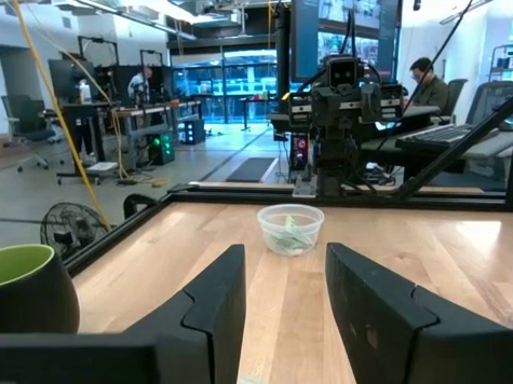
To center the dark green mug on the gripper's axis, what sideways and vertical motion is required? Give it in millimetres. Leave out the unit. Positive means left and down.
209, 116
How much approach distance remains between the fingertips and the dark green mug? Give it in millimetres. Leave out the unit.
140
